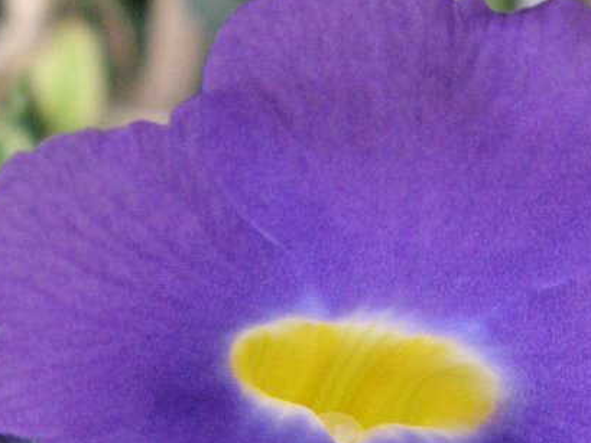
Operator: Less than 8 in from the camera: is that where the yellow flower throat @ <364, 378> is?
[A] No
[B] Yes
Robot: [B]
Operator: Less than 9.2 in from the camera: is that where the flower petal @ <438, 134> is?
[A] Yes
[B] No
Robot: [A]
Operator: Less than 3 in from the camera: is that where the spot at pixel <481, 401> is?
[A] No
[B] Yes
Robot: [A]
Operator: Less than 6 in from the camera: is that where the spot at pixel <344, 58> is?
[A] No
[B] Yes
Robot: [B]
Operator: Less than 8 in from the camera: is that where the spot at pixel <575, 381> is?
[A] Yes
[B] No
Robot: [A]
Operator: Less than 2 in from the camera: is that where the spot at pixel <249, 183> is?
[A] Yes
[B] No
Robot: [B]
